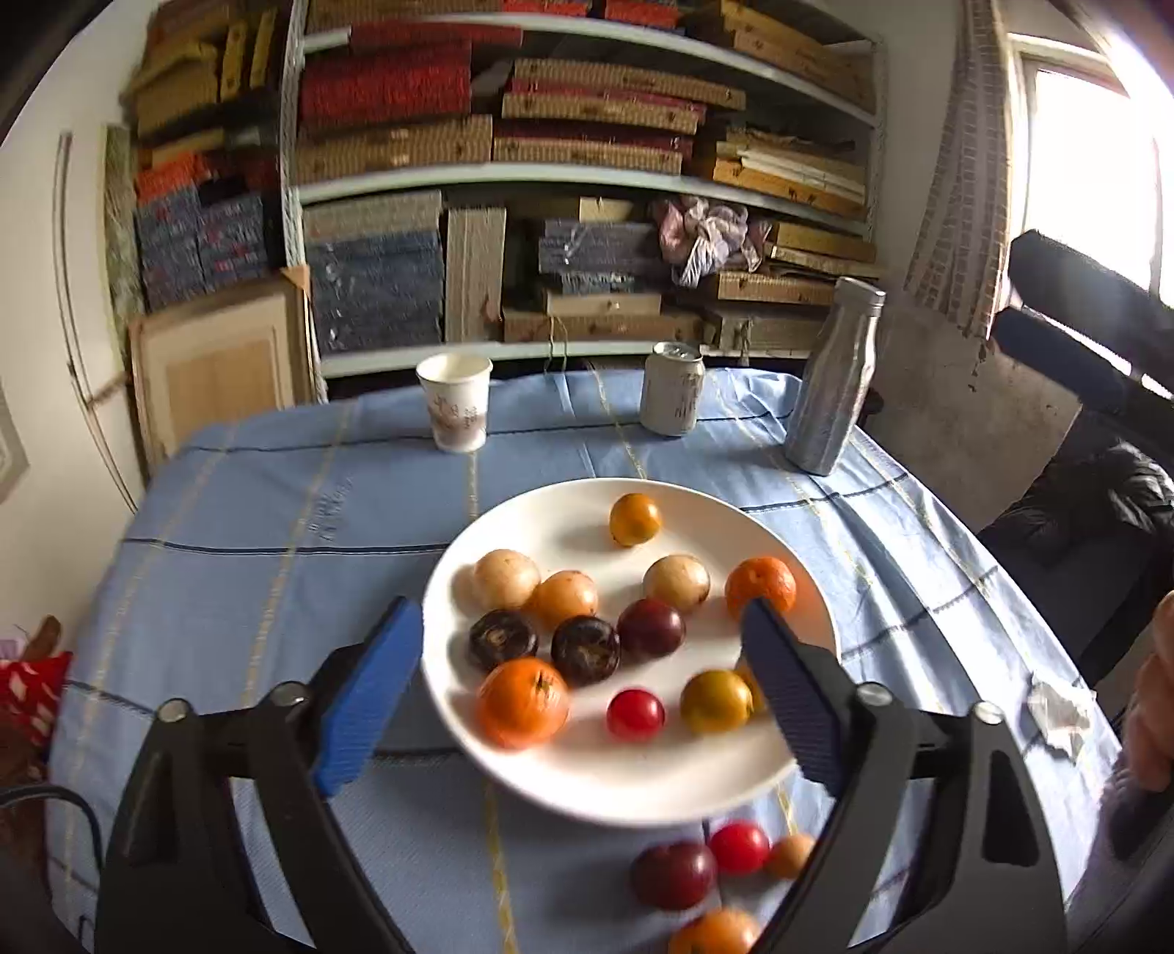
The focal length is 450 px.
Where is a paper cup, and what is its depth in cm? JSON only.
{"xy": [456, 401], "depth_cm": 40.4}
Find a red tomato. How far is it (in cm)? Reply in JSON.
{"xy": [739, 846], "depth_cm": 15.1}
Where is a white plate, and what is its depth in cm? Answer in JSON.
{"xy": [588, 800], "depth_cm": 17.0}
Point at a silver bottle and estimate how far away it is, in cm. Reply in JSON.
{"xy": [833, 375], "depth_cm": 39.7}
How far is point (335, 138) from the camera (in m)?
0.77
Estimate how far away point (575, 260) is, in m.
1.17
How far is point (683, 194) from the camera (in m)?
1.16
